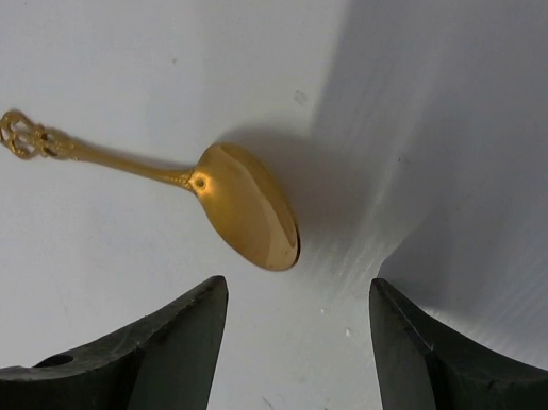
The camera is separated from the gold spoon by 0.145 m.
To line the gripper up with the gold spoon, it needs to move 0.018 m to the left.
